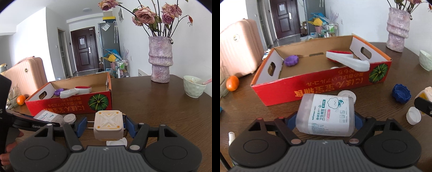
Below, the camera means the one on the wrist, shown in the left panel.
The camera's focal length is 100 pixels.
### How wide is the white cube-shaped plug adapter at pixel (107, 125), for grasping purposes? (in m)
0.038 m

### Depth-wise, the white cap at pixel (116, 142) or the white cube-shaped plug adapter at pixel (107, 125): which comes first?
the white cube-shaped plug adapter

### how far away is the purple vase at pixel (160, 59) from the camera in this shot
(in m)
0.400 m

